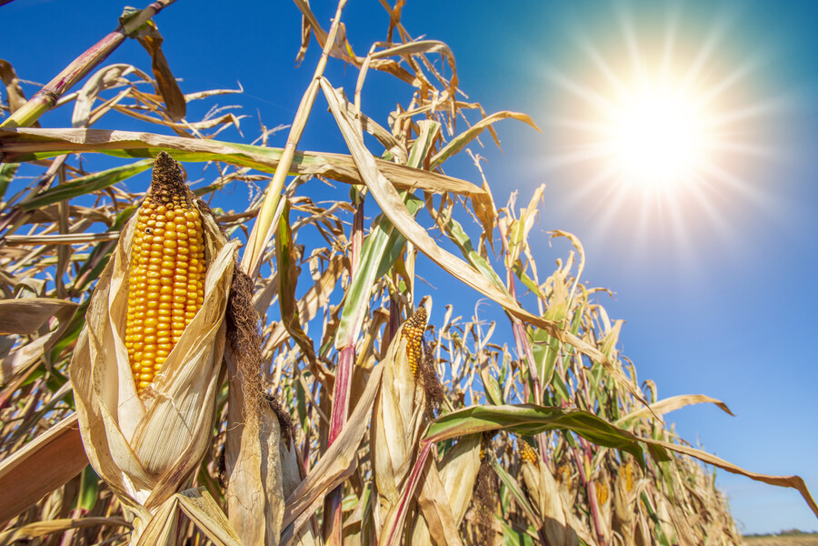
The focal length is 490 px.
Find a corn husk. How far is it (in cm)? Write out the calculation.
Position in the image: (394, 428)
Endpoints: (384, 528), (404, 324)
Apparent size = √((404 - 384)² + (528 - 324)²) = 205 px
True size ≈ 18.9 cm
Depth = focal length × true size / apparent size = 490 × 18.9 / 205 = 45.2 cm
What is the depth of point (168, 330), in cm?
35.6
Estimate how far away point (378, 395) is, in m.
0.469
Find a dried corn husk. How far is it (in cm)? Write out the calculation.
Position in the image: (174, 399)
Endpoints: (135, 535), (201, 210)
Apparent size = √((201 - 135)² + (535 - 210)²) = 332 px
True size ≈ 22.1 cm
Depth = focal length × true size / apparent size = 490 × 22.1 / 332 = 32.6 cm
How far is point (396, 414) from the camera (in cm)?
45.6
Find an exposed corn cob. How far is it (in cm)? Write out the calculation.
Position in the image: (164, 272)
Endpoints: (144, 389), (174, 161)
Apparent size = √((174 - 144)² + (389 - 161)²) = 230 px
True size ≈ 16.7 cm
Depth = focal length × true size / apparent size = 490 × 16.7 / 230 = 35.6 cm
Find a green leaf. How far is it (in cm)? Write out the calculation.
Position in the image: (536, 426)
Endpoints: (434, 420), (663, 449)
Apparent size = √((663 - 434)² + (449 - 420)²) = 231 px
True size ≈ 22.7 cm
Depth = focal length × true size / apparent size = 490 × 22.7 / 231 = 48.2 cm
